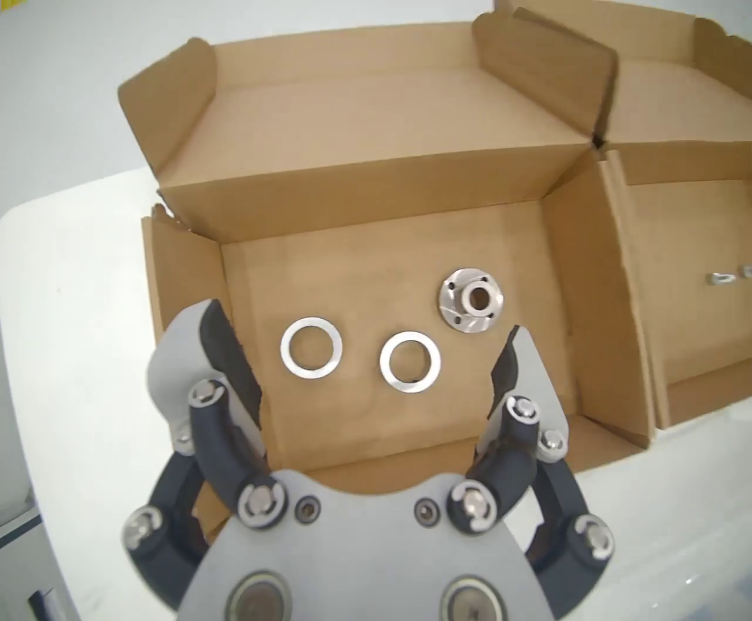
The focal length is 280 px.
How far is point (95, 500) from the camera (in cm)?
22.3
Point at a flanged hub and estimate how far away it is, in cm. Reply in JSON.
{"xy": [468, 300], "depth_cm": 22.4}
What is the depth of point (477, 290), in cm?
23.3
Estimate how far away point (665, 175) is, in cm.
24.8
